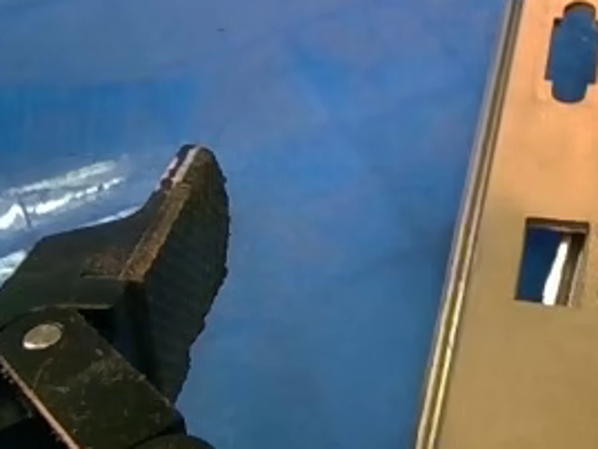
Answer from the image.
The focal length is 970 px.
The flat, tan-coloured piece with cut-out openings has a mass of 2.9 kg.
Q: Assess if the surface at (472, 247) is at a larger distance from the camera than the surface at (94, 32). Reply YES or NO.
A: NO
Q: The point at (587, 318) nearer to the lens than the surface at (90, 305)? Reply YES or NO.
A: NO
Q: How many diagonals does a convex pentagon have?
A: A convex pentagon has five diagonals.
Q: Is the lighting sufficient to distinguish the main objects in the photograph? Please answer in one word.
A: Yes
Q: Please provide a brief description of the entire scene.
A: A dark gripper jaw with a rough, ridged face extends into view from the left, above a smooth blue surface with some bright reflections. On the right is a flat, tan-coloured piece that appears metallic, with cut-out openings and a shiny edge.
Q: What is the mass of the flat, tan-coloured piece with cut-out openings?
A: 2.9 kg
